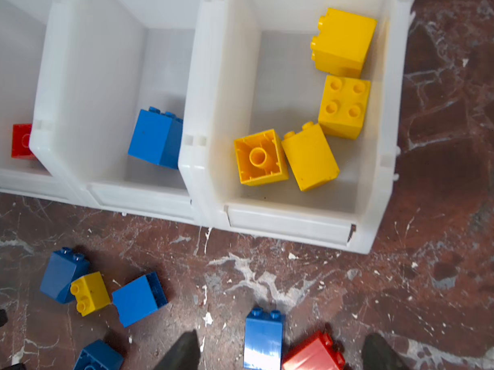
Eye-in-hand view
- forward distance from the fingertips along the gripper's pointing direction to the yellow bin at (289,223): 10.4 cm
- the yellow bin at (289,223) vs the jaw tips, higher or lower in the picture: higher
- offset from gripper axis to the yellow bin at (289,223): 0.6 cm right and 2.2 cm down
